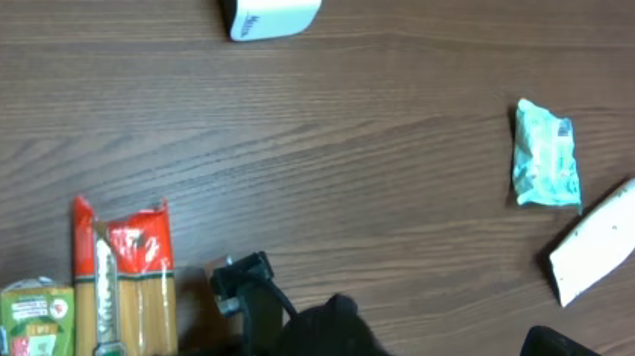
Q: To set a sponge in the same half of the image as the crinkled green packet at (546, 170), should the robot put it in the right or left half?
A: Right.
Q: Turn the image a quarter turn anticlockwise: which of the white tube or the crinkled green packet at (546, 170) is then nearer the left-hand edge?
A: The crinkled green packet.
